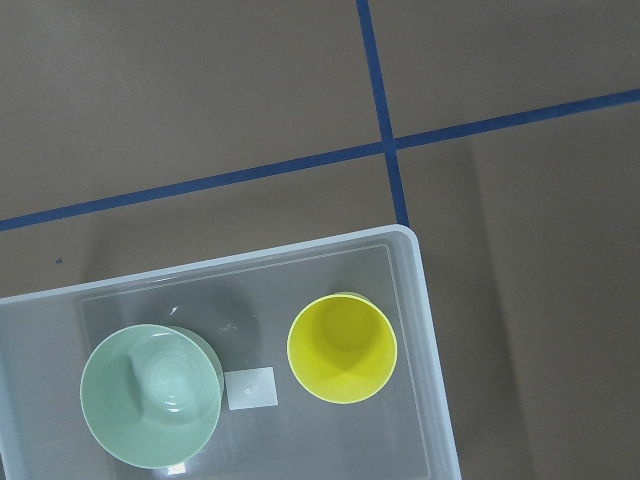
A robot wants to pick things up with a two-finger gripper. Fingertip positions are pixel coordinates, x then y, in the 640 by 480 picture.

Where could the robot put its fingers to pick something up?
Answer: [[254, 238], [260, 270]]

